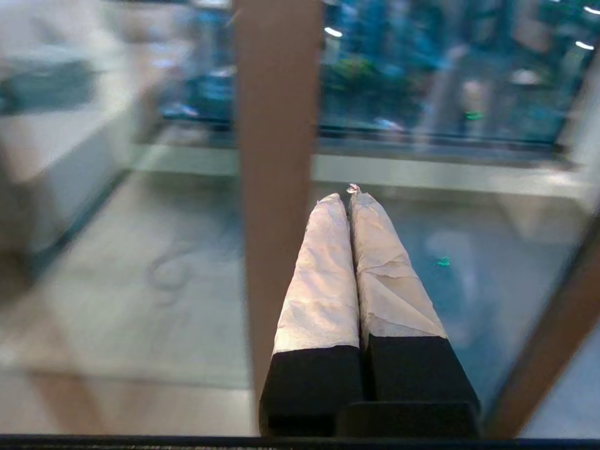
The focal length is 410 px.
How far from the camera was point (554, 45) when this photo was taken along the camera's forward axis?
6.416 ft

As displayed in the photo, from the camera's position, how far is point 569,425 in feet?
4.055

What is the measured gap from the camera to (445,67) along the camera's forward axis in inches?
80.25

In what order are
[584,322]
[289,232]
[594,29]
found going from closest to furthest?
1. [289,232]
2. [584,322]
3. [594,29]

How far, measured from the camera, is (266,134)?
1.402 ft

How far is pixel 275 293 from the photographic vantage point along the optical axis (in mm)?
570

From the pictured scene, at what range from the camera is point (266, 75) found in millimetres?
390

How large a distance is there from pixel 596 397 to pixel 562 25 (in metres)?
1.657

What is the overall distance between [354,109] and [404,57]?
350 mm

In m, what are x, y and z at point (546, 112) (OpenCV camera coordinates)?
(1.322, -0.602, 2.141)

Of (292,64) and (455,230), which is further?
(455,230)

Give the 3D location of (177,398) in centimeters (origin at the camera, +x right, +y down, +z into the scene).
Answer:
(-27.6, 39.2, 91.5)

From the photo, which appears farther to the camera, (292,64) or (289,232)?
(289,232)

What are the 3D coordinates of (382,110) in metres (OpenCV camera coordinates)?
(0.442, -0.611, 2.169)

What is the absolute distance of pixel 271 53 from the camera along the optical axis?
378mm

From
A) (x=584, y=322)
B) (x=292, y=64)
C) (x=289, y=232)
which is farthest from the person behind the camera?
(x=584, y=322)

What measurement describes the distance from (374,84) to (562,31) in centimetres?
92.0

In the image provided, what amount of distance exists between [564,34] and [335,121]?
3.875 feet

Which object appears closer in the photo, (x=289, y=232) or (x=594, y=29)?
(x=289, y=232)

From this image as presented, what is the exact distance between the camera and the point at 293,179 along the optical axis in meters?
0.459

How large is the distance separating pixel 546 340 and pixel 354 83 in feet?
5.525

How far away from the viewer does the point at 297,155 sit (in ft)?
1.445

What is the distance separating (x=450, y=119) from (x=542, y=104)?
0.498m
